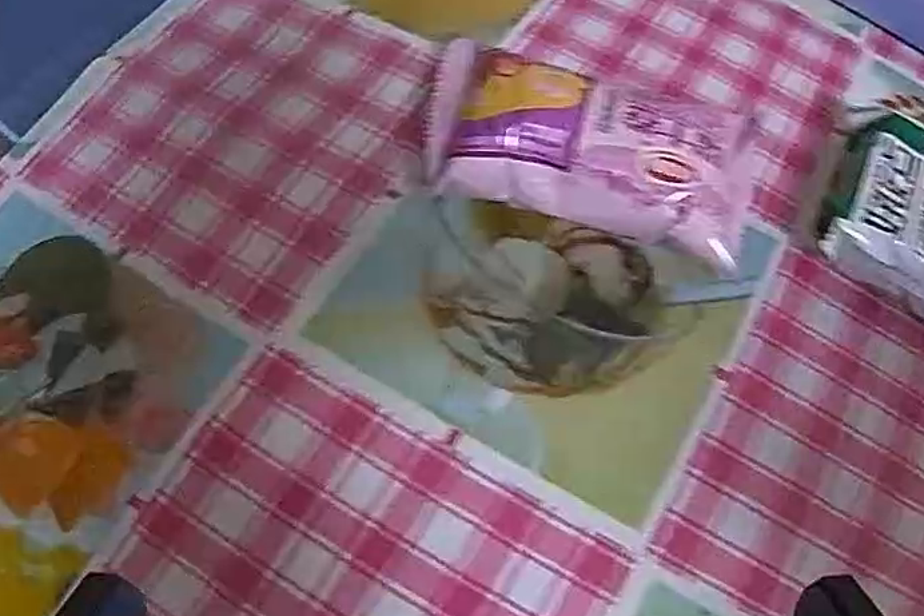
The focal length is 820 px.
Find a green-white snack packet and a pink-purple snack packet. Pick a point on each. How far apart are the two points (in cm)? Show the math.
Green-white snack packet: pixel (923, 213), depth ≈ 24.7 cm
Pink-purple snack packet: pixel (589, 146), depth ≈ 23.6 cm
Offset across the image ≈ 12.1 cm
Depth offset = 24.7 − 23.6 = 1.1 cm
Distance = √(offset across the image² + depth offset²) = √(12.1² + 1.1²) = 12.1 cm
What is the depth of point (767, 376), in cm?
24.7
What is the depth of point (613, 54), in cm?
30.4
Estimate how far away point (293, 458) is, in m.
0.228
